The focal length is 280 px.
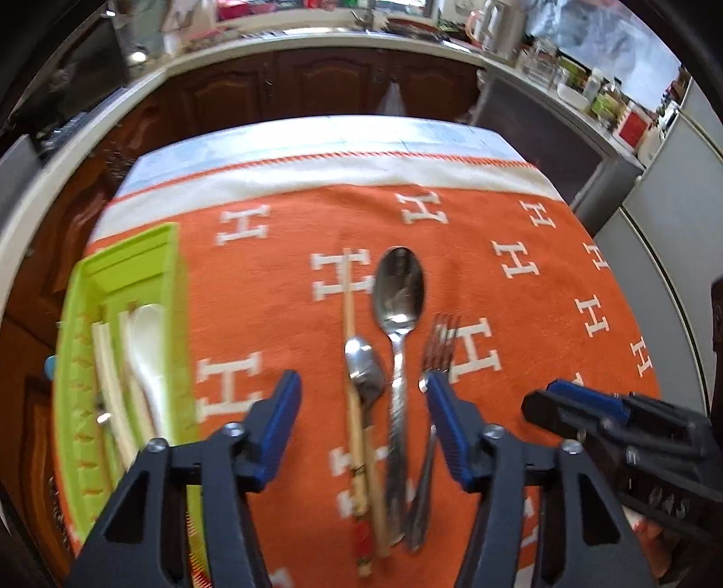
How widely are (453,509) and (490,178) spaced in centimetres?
37.2

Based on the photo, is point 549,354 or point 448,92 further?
point 448,92

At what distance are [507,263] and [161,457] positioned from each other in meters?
0.286

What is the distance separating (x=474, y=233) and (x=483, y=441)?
0.230 metres

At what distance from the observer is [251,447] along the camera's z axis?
0.070 m

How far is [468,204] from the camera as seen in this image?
0.279m

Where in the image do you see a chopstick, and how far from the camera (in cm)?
(348, 313), 20.0 cm

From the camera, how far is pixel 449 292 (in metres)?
0.218

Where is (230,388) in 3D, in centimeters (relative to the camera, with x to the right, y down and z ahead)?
(-8.7, 5.5, 16.7)

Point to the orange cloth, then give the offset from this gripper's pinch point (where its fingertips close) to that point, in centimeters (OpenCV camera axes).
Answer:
(271, 235), offset (-7.7, -9.7, 10.1)

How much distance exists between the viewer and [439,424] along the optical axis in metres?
0.096

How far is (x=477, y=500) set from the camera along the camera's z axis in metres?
0.141

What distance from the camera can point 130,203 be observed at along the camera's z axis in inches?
9.74

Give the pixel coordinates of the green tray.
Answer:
(82,362)

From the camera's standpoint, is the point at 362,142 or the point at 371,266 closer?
the point at 371,266

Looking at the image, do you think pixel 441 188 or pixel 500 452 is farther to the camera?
pixel 441 188

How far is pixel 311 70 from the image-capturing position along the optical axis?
631 mm

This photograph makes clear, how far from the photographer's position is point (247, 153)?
0.305m

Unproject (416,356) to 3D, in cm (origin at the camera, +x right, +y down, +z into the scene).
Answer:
(4.0, 3.5, 19.0)

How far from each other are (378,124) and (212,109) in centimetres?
67.7
